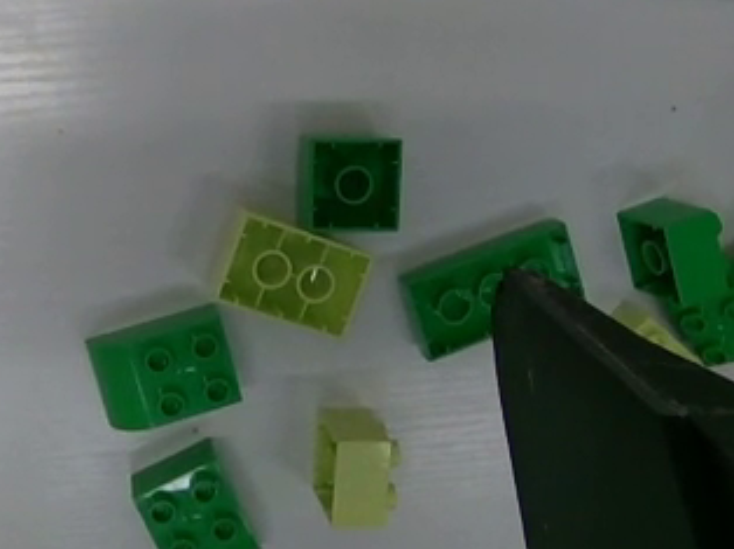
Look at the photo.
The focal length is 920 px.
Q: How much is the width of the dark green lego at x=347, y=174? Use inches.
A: The physical width of the dark green lego at x=347, y=174 comes out to 1.4 in.
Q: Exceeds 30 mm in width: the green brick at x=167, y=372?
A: yes
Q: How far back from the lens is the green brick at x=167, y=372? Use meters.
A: The green brick at x=167, y=372 lies at roughly 0.304 m from the camera.
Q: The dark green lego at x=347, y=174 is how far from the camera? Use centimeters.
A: In this image, the depth of the dark green lego at x=347, y=174 is roughly 30.9 cm.
